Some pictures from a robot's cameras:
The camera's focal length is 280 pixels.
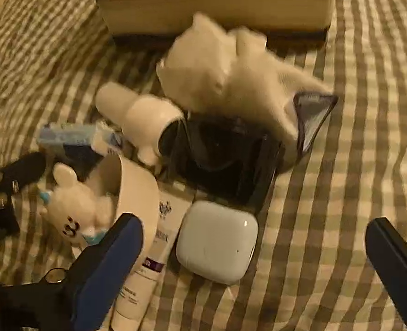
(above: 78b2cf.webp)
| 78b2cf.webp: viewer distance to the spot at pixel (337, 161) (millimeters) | 173 |
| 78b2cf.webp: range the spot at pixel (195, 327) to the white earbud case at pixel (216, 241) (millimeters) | 67 |
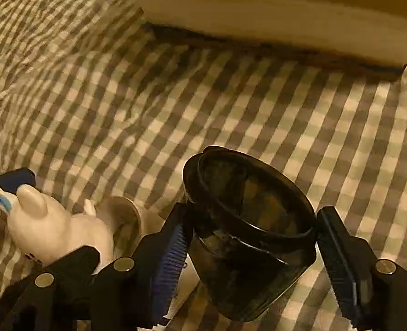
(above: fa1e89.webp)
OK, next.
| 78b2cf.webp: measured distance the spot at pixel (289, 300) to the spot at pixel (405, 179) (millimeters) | 113 |
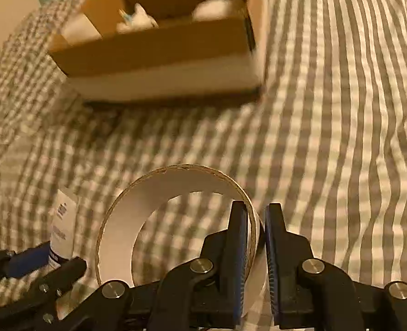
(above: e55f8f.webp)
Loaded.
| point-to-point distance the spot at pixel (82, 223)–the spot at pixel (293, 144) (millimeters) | 231 |
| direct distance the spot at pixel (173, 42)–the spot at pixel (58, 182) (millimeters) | 215 |
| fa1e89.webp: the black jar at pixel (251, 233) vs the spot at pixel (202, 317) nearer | black jar at pixel (251, 233) |
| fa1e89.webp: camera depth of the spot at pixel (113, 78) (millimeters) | 226 |
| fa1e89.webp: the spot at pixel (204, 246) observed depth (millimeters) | 105 |
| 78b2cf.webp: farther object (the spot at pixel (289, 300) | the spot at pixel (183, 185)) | spot at pixel (183, 185) |
